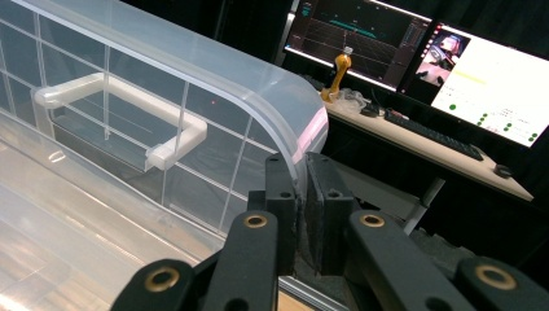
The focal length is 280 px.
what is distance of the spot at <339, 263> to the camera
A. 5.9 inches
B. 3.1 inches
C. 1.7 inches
B. 3.1 inches
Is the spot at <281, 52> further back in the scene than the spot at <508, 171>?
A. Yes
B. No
A. Yes
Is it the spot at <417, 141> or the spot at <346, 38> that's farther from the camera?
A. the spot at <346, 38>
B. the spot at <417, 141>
A. the spot at <346, 38>
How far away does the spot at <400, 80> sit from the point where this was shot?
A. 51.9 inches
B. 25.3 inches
A. 51.9 inches
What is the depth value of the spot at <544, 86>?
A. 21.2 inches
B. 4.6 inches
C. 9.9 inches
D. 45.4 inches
D. 45.4 inches
